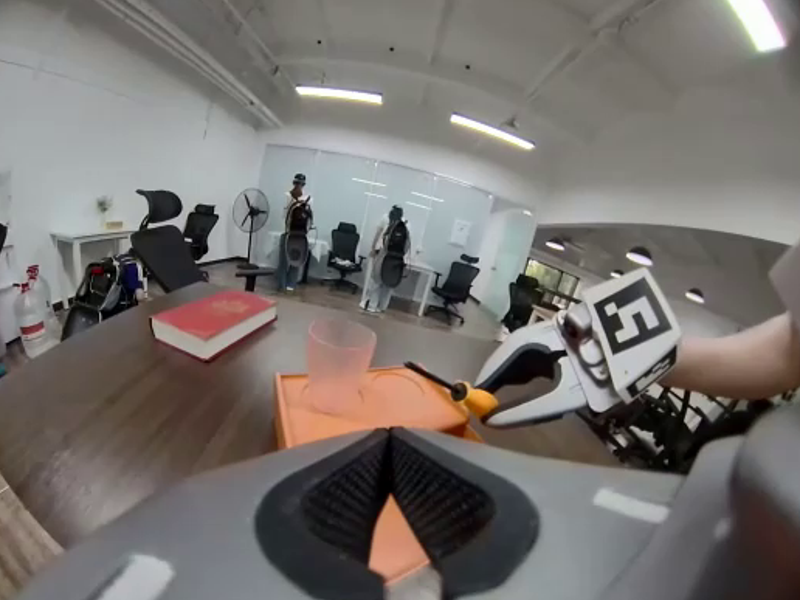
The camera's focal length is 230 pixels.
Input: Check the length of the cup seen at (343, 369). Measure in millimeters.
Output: 114 mm
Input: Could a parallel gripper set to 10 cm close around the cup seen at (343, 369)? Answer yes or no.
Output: Yes
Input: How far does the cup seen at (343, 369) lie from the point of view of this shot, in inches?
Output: 9.3 in
